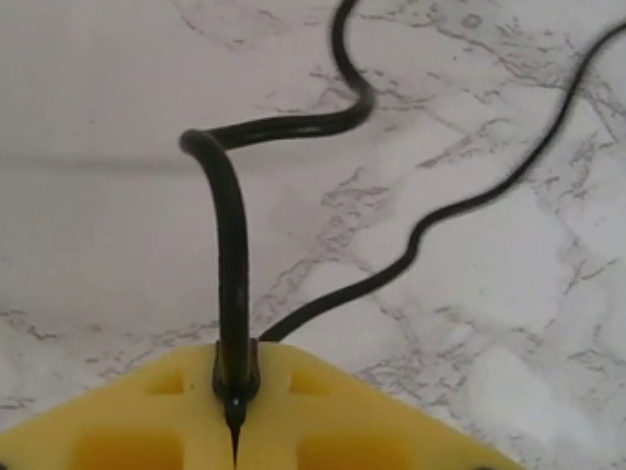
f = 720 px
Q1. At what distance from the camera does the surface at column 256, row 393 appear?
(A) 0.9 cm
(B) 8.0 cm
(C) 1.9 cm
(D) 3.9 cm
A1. B

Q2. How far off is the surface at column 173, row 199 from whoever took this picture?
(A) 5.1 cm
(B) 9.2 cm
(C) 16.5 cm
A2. C

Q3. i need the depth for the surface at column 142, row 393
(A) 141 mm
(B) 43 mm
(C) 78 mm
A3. C

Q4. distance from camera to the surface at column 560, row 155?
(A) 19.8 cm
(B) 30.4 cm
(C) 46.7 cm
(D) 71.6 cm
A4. A

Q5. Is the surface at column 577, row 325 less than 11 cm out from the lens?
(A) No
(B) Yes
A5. A

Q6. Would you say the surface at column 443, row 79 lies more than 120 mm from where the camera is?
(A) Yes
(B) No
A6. A

